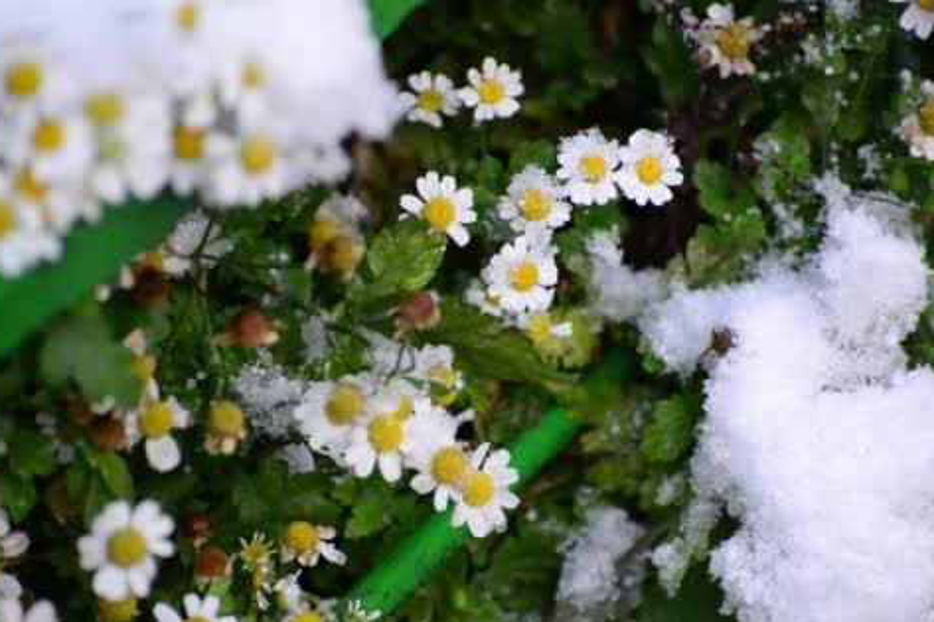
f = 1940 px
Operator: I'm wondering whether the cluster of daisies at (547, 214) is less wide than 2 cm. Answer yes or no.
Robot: no
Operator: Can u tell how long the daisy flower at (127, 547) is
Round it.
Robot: Measured end to end, the daisy flower at (127, 547) is approximately 2 cm.
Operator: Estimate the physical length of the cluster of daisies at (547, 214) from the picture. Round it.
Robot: The length of the cluster of daisies at (547, 214) is about 6 cm.
